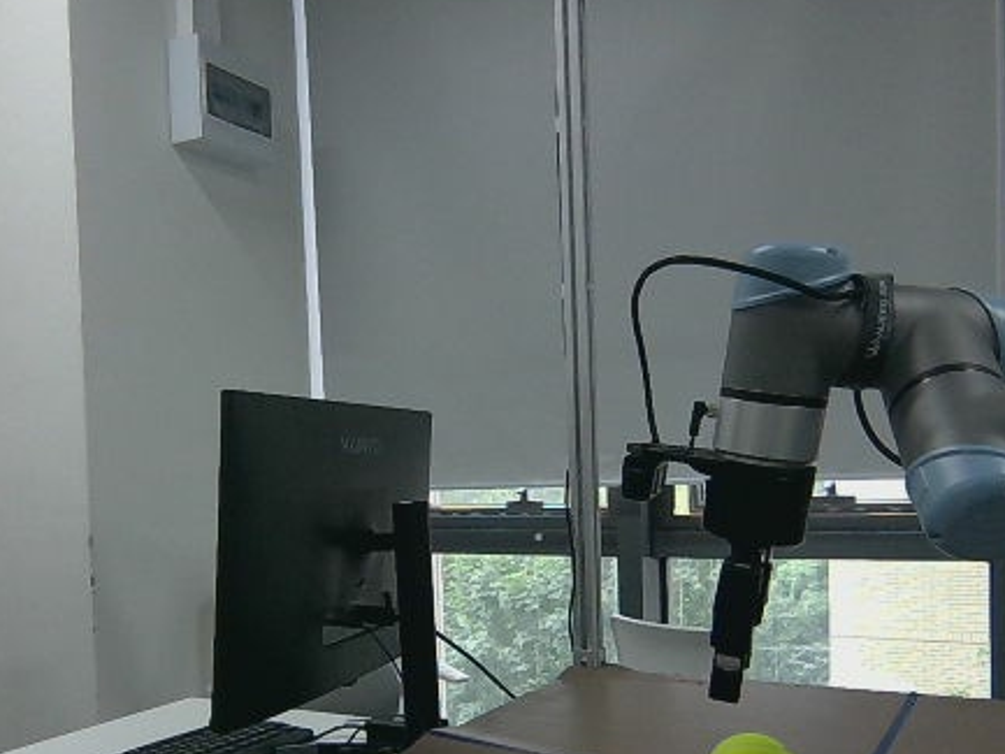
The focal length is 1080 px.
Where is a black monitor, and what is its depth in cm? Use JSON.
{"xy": [323, 481], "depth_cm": 114.0}
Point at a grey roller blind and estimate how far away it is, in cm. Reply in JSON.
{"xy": [787, 91], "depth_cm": 239.1}
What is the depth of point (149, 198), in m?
2.422
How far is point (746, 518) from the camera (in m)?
0.752
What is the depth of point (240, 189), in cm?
270.9
